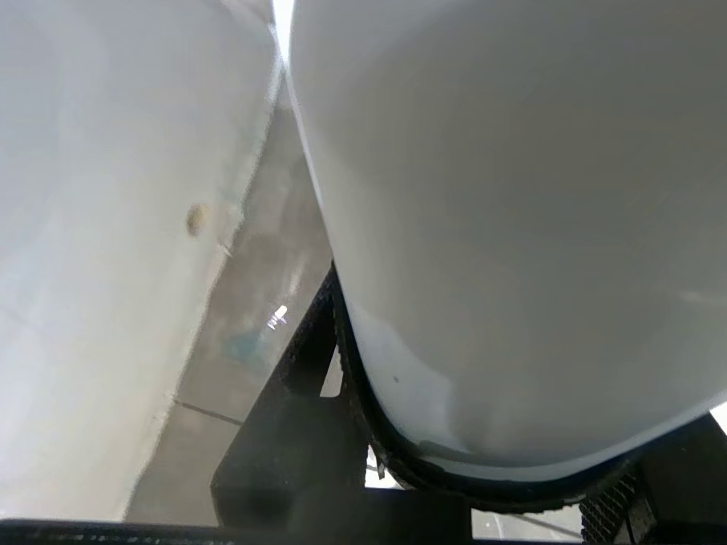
range to the spot at column 180, row 248 (cm): 30
sensor-to-spot at column 234, row 220 distance (cm): 32
Euclidean the spot at column 146, row 402–the spot at column 268, row 147 (cm): 17
estimated 3D distance, the spot at column 234, row 220 to the spot at column 180, row 248 (cm): 4
the spot at column 182, row 235 observed depth (cm): 29
the spot at column 296, row 211 distance from the spot at column 182, row 235 (cm): 7
distance camera to the spot at column 259, row 199 (cm): 33
